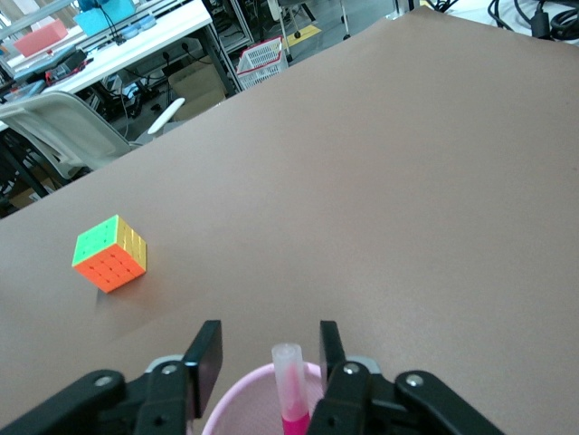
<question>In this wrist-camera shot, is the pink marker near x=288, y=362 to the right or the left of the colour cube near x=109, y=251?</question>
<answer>right</answer>
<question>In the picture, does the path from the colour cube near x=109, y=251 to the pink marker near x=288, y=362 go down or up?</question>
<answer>down</answer>
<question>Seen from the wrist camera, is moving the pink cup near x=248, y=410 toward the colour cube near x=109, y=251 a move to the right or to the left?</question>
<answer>left</answer>
